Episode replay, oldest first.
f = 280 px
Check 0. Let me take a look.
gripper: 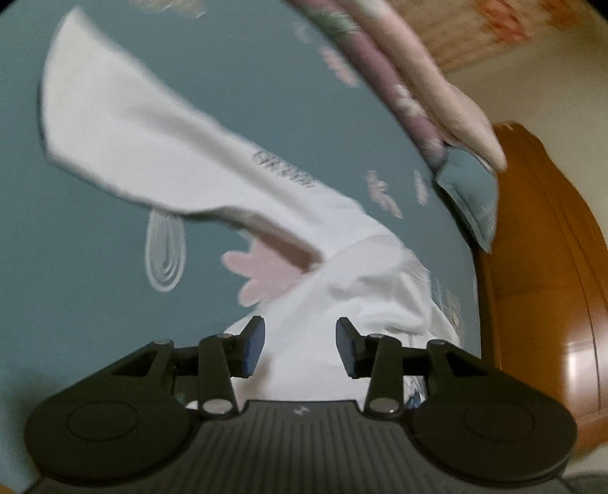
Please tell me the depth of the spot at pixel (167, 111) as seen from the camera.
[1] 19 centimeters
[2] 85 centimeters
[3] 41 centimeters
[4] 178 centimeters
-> 1
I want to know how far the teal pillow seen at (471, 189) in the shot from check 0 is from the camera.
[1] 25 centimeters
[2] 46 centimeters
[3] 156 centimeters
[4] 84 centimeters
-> 4
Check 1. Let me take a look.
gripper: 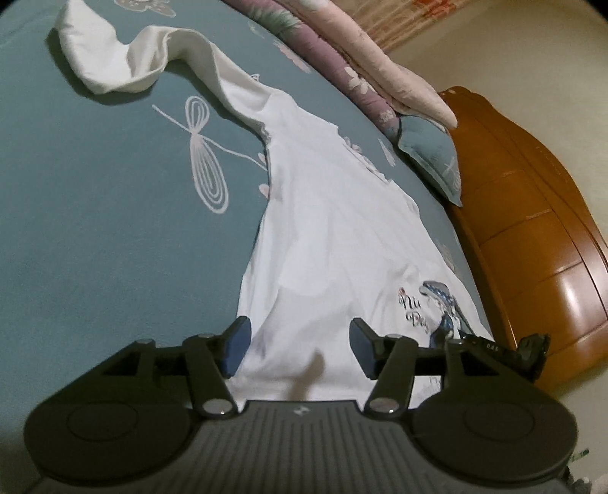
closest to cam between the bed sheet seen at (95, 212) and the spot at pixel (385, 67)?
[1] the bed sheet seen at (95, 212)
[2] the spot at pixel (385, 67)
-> 1
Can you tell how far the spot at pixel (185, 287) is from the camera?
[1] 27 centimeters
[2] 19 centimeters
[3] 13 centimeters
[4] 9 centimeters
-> 3
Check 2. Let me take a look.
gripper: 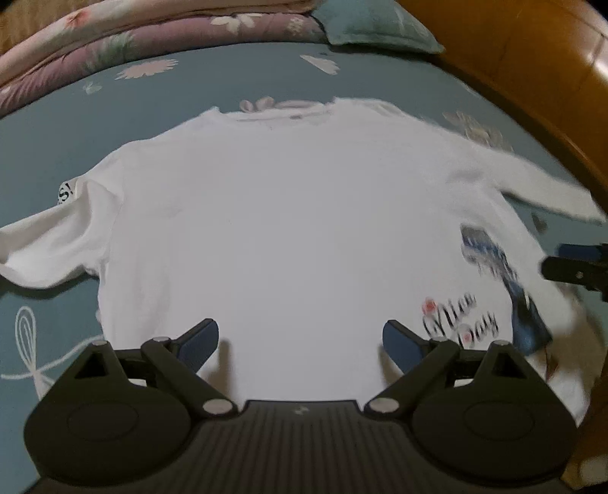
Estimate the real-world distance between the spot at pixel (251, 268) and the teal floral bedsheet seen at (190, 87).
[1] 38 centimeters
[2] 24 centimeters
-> 1
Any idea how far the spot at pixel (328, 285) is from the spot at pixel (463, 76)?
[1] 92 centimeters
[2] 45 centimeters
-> 1
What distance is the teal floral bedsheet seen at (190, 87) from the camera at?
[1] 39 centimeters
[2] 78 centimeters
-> 1
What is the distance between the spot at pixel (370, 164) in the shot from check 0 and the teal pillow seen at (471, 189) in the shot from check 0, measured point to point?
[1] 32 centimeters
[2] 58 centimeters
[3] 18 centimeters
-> 2
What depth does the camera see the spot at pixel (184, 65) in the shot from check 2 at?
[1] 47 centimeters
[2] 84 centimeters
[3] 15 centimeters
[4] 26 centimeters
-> 1
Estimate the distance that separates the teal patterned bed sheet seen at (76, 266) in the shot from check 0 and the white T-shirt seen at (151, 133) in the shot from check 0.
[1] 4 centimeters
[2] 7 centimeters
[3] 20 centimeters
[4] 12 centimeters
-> 4
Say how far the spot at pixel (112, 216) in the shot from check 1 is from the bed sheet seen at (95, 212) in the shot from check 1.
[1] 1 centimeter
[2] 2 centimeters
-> 1
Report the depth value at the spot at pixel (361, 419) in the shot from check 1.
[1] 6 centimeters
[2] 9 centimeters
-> 1
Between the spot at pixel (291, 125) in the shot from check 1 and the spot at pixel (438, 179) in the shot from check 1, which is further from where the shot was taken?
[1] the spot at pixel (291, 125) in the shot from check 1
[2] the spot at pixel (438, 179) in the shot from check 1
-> 2
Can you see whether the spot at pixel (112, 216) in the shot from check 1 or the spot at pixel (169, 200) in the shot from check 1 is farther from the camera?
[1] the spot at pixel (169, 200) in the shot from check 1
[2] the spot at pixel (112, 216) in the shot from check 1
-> 1
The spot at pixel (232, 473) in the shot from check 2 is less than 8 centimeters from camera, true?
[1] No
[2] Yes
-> 2
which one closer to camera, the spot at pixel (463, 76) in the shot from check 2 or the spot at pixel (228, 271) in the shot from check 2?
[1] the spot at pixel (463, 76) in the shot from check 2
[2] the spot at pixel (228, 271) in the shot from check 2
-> 2
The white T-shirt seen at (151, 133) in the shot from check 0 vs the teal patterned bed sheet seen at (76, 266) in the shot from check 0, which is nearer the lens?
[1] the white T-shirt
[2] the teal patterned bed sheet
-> 2
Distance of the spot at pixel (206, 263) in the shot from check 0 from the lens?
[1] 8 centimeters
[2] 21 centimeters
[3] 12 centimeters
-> 2
